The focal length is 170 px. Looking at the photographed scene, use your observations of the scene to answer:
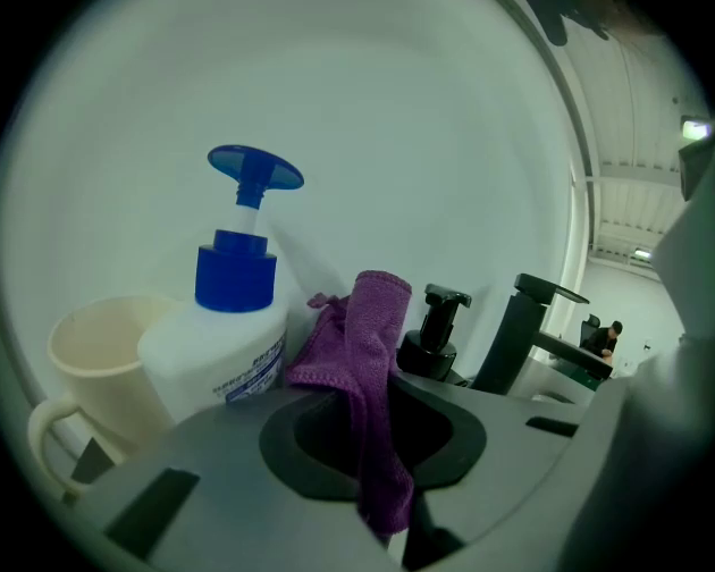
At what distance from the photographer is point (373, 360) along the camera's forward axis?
8.6cm

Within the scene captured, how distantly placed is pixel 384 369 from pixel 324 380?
3.2 centimetres

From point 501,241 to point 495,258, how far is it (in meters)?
0.027

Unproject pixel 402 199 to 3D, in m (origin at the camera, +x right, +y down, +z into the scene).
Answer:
(0.036, -0.070, 0.126)

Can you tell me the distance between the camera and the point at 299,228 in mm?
107

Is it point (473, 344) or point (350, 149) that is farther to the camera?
point (473, 344)

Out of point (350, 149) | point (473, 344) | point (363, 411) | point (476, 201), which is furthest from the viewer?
point (473, 344)

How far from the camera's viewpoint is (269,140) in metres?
0.084

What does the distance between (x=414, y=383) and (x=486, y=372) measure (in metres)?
0.175

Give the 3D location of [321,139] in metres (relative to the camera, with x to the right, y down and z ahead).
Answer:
(-0.025, -0.100, 0.095)

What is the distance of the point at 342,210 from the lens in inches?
4.47

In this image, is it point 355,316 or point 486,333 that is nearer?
point 355,316

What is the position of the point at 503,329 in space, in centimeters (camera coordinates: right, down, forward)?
(17.7, 5.3, 16.7)

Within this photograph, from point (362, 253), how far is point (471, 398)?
4.35 inches

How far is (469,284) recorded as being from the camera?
0.183 metres

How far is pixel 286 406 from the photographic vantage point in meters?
0.061

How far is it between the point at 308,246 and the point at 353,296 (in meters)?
0.047

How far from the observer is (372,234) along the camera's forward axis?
4.95 inches

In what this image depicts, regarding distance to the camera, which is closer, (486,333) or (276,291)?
(276,291)

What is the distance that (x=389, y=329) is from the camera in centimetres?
9.2

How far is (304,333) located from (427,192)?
156 mm

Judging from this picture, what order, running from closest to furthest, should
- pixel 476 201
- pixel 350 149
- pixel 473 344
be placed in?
pixel 350 149 → pixel 476 201 → pixel 473 344

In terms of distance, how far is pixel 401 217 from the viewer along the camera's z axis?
13.0 cm
